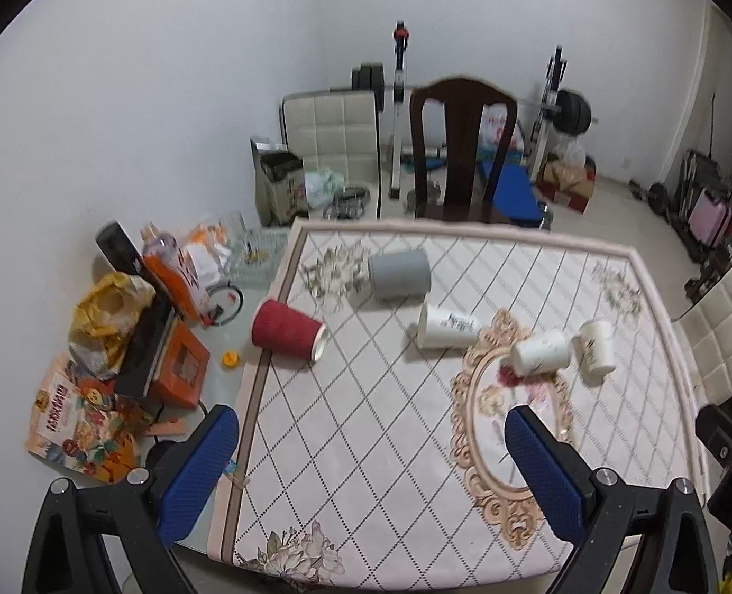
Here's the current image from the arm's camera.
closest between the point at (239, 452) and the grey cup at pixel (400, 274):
point at (239, 452)
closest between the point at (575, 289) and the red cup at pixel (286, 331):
red cup at pixel (286, 331)
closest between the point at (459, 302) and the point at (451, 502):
point at (451, 502)
